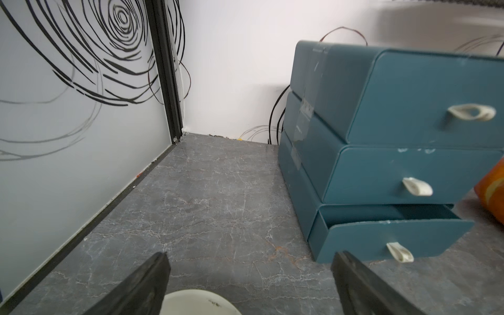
Question: I need to know whether the pale loop handle @ (417,186) is less than 80 millimetres from the hand's fingertips. Write 1 for yes and 0 for no.
Answer: 0

